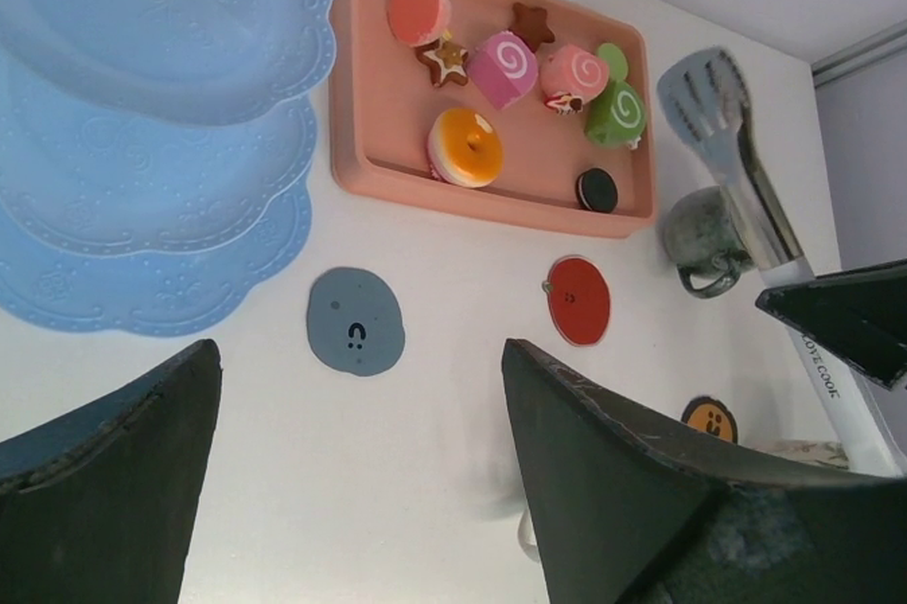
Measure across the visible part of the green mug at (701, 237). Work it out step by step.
Actual span ~ 10.6 cm
Opposite edges: (684, 198), (725, 292)
Span in the image = sqrt((725 - 684)**2 + (292 - 198)**2) = 103 px
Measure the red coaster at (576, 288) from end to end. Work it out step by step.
Actual span ~ 8.6 cm
Opposite edges: (570, 258), (588, 345)
Span in the image = sqrt((588 - 570)**2 + (345 - 258)**2) = 89 px
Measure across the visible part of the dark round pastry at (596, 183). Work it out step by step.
Actual span ~ 4.4 cm
Opposite edges: (596, 168), (596, 211)
Span in the image = 211 - 168 = 43 px
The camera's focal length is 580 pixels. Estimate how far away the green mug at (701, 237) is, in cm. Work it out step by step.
Distance from the camera = focal length * actual span / span in the image = 580 * 10.6 / 103 = 59.7 cm
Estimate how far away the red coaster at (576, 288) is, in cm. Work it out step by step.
Distance from the camera = focal length * actual span / span in the image = 580 * 8.6 / 89 = 56.0 cm
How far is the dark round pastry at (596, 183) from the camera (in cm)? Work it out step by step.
Distance from the camera = focal length * actual span / span in the image = 580 * 4.4 / 43 = 59.3 cm
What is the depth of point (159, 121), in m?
0.207
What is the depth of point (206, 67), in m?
0.232
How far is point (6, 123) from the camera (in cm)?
29.0
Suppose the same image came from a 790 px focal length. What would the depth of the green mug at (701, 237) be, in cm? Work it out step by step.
Distance from the camera = focal length * actual span / span in the image = 790 * 10.6 / 103 = 81.3 cm
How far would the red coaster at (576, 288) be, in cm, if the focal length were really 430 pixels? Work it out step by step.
Distance from the camera = focal length * actual span / span in the image = 430 * 8.6 / 89 = 41.6 cm
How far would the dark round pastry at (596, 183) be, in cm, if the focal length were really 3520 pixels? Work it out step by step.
Distance from the camera = focal length * actual span / span in the image = 3520 * 4.4 / 43 = 360.2 cm
